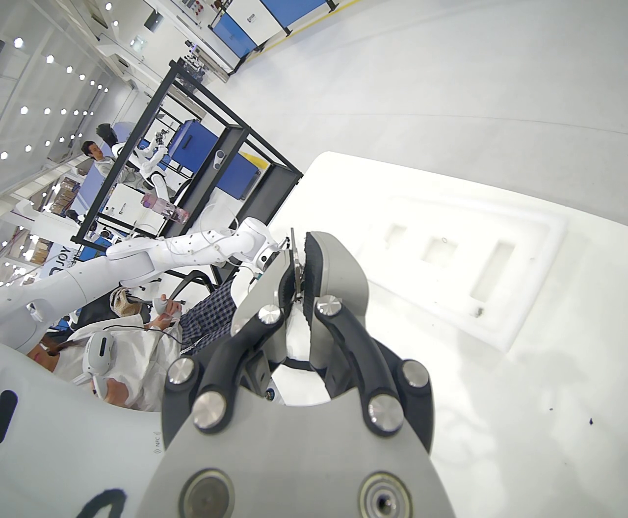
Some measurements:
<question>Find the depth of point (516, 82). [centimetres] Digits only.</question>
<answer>102.7</answer>
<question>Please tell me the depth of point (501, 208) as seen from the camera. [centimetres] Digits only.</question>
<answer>36.6</answer>
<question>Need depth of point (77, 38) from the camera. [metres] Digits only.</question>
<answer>3.933</answer>
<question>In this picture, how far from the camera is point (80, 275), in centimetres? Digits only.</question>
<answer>48.0</answer>
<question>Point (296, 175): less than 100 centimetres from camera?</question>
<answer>Nope.</answer>
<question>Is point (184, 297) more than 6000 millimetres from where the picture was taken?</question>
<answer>Nope.</answer>
